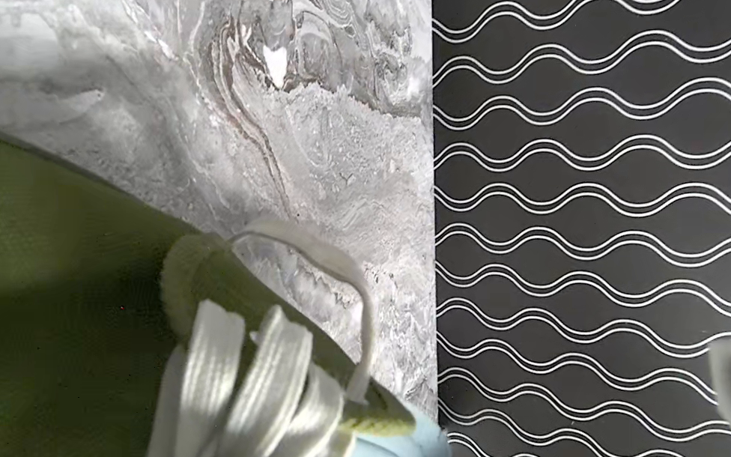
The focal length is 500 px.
(1) Estimate depth: the surface at 481,279. (in millimetres)
Solution: 595 millimetres
(2) Estimate depth: the surface at 421,222. (in millimetres)
Solution: 478 millimetres
(3) Estimate depth: the surface at 166,101. (in millimetres)
Solution: 165 millimetres
